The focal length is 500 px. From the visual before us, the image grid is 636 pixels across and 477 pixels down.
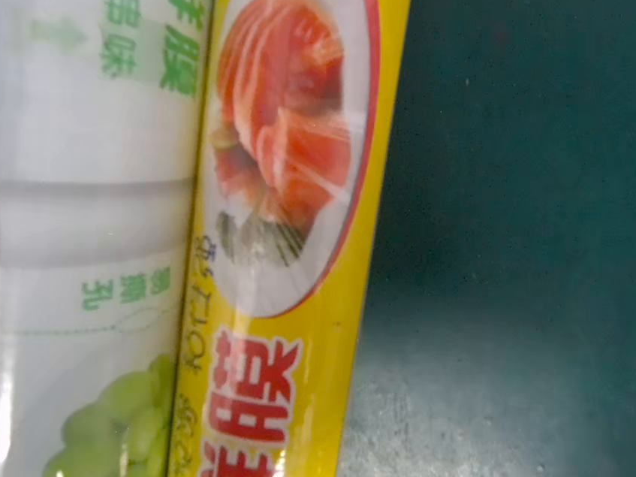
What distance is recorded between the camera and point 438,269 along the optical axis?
0.435ft

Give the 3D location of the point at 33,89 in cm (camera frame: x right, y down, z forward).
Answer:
(-4.4, -2.2, 8.7)

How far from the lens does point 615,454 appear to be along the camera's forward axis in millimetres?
137

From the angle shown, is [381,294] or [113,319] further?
[381,294]

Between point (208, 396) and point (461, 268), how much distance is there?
0.071 m

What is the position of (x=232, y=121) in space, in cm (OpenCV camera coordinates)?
(-1.5, -2.0, 9.7)

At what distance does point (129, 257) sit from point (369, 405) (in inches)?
2.96

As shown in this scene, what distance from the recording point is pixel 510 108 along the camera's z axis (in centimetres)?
12.6

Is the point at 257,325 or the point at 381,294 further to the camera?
the point at 381,294

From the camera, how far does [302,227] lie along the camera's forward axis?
9.6 cm

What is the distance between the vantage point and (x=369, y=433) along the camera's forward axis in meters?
0.140

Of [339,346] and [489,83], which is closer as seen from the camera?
[339,346]

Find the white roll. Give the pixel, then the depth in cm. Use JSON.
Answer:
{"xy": [55, 127], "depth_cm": 8.9}

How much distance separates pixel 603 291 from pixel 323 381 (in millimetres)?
85

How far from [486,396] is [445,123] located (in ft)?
0.234

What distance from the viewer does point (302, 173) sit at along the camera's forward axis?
0.095 metres

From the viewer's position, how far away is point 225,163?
0.322 ft

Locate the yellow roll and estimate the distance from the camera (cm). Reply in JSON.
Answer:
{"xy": [289, 285], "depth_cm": 9.7}

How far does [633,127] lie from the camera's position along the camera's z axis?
0.125m
